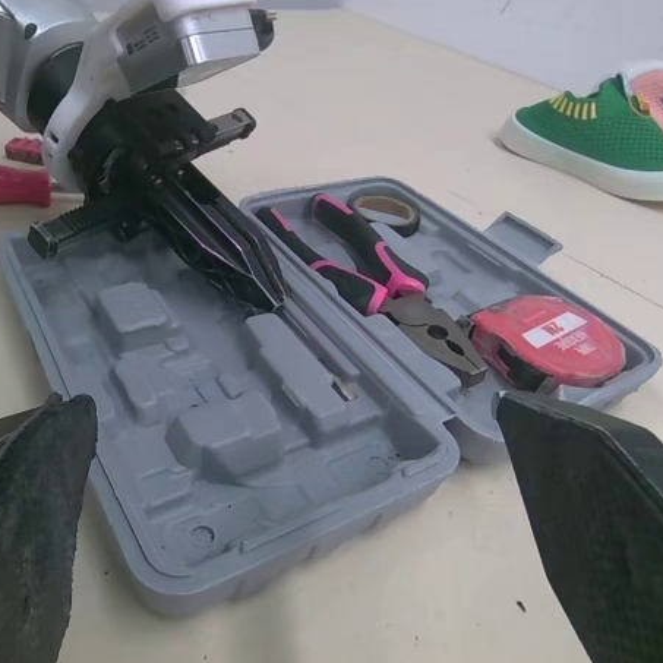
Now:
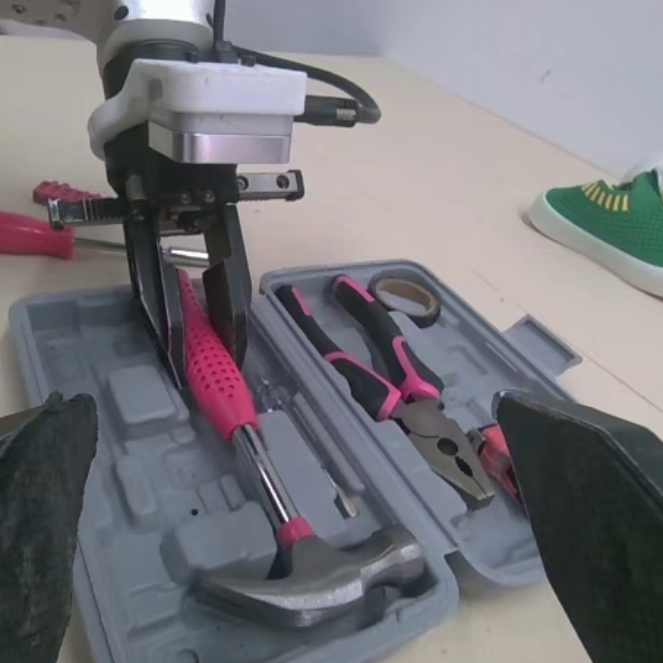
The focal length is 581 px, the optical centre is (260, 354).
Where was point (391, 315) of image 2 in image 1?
[372, 225]
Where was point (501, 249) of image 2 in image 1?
[475, 169]
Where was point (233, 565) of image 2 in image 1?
[238, 443]
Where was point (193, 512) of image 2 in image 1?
[194, 406]
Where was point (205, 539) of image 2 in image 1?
[209, 422]
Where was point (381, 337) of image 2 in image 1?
[363, 245]
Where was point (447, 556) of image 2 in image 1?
[445, 423]
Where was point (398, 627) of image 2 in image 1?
[404, 482]
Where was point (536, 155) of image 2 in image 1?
[503, 85]
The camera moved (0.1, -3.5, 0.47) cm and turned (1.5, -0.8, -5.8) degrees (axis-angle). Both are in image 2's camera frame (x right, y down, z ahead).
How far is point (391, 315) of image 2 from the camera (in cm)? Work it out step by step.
In image 1: (372, 225)
Lens distortion: small
With the camera's turn undone = (372, 225) rotated by (-1.5, 0.8, 5.8) degrees = (392, 253)
Shift in y = 253 - 315 = -62 px
Pixels from centre = 253 - 354 = -101 px
Depth = (focal length × move down - pixels from centre × move ahead) / shift = (581 × (-3.5) - (-101) × 0.47) / (-62) = (-2033.5 - (-47.47)) / (-62) = -1986.03 / (-62) = 32.0 cm
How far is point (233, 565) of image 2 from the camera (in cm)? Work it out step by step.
In image 1: (238, 443)
Lens distortion: small
With the camera's turn undone = (238, 443) rotated by (-1.5, 0.8, 5.8) degrees = (236, 456)
Shift in y = 456 - 565 = -109 px
Pixels from centre = 456 - 354 = 102 px
Depth = (focal length × move down - pixels from centre × move ahead) / shift = (581 × (-3.5) - 102 × 0.47) / (-109) = (-2033.5 - 47.94) / (-109) = -2081.44 / (-109) = 19.1 cm
